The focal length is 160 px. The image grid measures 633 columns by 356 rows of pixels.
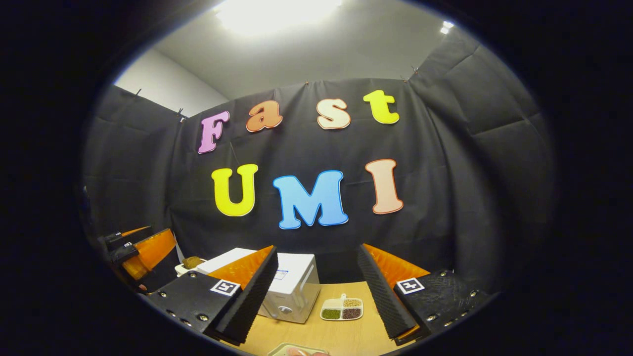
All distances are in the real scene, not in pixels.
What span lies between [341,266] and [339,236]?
0.18m

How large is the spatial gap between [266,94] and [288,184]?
0.66 m

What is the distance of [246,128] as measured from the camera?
0.79m

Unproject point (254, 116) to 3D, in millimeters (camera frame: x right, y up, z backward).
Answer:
(-355, 417, -781)

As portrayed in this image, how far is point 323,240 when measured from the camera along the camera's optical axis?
26.96 inches

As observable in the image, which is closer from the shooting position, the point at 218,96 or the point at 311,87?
the point at 311,87

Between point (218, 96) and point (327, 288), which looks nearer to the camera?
point (327, 288)

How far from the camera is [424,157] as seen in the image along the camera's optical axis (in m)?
0.61

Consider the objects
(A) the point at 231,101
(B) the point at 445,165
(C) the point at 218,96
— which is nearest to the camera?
(B) the point at 445,165

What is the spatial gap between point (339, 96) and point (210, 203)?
39.55 inches

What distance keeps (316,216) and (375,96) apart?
79.1 centimetres

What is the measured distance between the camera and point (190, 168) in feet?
2.60

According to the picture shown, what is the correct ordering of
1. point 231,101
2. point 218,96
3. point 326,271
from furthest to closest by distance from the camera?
point 218,96, point 231,101, point 326,271

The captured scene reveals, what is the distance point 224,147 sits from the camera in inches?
31.06

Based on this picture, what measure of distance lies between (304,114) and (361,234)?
72.8 centimetres

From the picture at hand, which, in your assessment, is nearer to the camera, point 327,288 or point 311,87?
point 327,288

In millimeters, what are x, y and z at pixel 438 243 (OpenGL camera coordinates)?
(570, -330, -526)

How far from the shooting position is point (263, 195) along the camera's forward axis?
0.74 meters

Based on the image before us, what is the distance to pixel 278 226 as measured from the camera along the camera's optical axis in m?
0.72

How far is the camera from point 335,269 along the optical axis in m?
0.66

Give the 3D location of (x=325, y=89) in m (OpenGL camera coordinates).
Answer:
(0.047, 0.604, -0.768)

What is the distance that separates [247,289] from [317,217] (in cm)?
64.9

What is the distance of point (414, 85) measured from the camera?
0.63 metres
